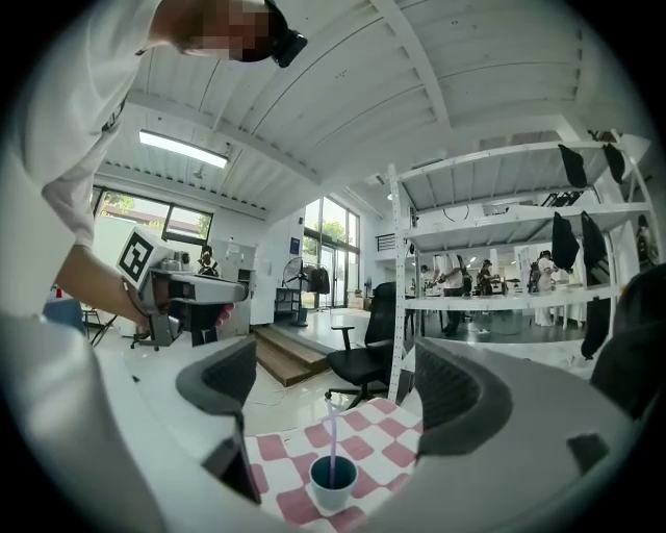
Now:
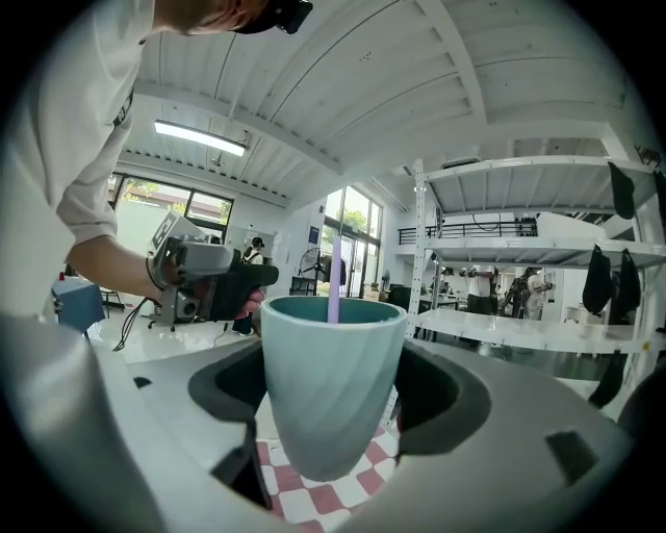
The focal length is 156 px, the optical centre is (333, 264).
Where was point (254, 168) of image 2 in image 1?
[234, 180]
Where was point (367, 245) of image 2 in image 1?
[347, 253]
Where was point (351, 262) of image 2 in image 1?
[333, 271]
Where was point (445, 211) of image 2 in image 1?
[418, 209]
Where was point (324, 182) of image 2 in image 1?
[302, 193]
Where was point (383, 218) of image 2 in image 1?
[360, 226]
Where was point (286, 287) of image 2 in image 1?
[271, 299]
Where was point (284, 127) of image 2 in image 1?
[265, 140]
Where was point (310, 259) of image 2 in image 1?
[293, 270]
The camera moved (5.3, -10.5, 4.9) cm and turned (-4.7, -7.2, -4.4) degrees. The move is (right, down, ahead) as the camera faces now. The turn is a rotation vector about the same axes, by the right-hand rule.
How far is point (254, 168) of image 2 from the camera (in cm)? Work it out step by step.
Match in image 1: (234, 180)
Lens distortion: too large to triangulate
Depth by eye ≈ 234.2 cm
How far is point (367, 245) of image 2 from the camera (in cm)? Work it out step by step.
Match in image 1: (347, 253)
Lens distortion: small
With the camera's turn undone = (347, 253) rotated by (4.7, 7.2, 4.4) degrees = (369, 242)
Parallax in y = 242 − 245 = -3 px, too small to triangulate
Depth by eye ≈ 552.1 cm
